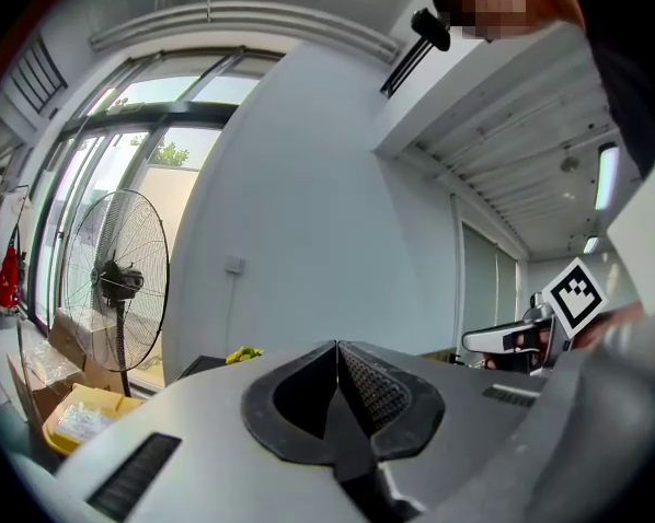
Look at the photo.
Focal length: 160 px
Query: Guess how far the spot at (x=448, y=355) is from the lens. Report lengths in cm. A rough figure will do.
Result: 123 centimetres
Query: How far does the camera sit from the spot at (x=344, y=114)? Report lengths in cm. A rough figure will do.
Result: 124 centimetres
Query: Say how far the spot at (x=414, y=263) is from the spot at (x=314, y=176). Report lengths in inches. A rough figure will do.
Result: 40 inches
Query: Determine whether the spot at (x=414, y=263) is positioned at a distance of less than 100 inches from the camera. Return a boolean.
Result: true
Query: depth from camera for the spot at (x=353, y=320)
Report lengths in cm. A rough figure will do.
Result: 102 centimetres
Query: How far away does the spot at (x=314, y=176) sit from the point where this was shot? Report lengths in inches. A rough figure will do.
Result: 42 inches
